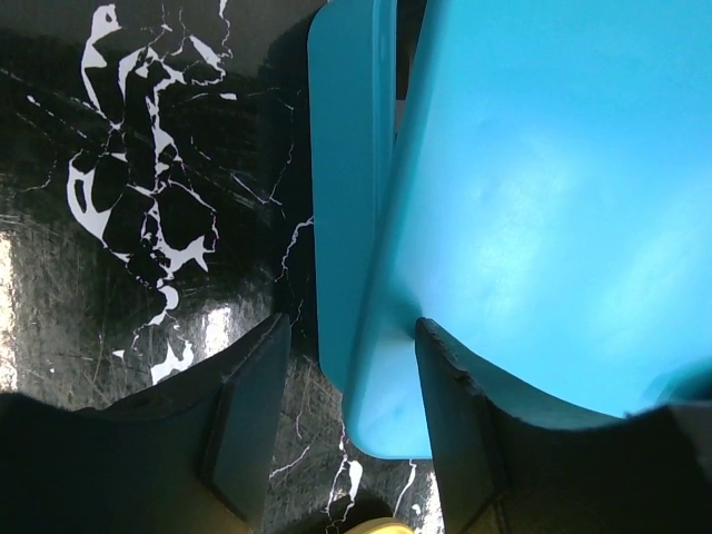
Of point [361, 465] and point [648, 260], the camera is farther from point [361, 465].
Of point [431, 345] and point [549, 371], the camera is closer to point [431, 345].
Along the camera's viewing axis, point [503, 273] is 150 millimeters out.
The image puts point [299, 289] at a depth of 203 millimeters.
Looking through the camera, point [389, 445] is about 166 millimeters away.
